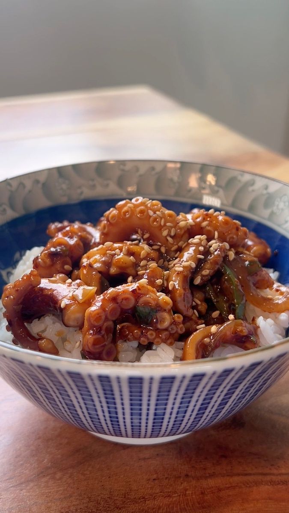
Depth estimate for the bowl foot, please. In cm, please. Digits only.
40
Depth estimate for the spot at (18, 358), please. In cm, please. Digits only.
34
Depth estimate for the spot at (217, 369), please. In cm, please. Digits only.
33
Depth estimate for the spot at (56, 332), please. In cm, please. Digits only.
44
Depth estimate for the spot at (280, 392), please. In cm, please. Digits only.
44
